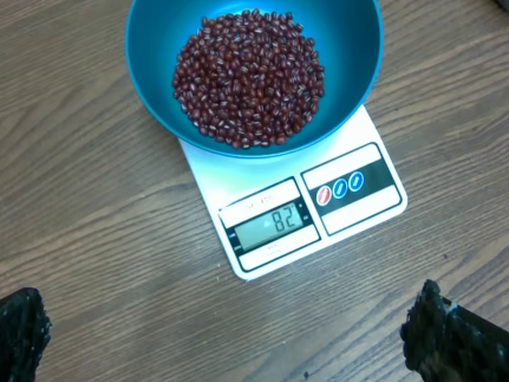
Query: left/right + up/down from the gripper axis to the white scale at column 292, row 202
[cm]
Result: Move 4.7cm to the right and 8.4cm down.
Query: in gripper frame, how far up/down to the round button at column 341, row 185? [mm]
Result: Move 72mm down.
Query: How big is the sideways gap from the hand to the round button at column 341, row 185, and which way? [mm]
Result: Just about 88mm to the right.
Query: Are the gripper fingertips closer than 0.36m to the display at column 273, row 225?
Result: Yes
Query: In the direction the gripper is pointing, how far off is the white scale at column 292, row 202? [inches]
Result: 7.8in.
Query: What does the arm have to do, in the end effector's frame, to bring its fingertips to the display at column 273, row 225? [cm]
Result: Move 3.2cm to the right, 10.0cm down and 18.8cm forward.
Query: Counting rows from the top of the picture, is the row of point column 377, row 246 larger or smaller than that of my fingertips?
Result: The row number is smaller for point column 377, row 246.
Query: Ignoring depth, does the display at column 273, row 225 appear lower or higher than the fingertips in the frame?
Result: In the frame, the display at column 273, row 225 appears higher than the fingertips.
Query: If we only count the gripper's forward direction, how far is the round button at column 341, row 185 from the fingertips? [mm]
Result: About 206mm.
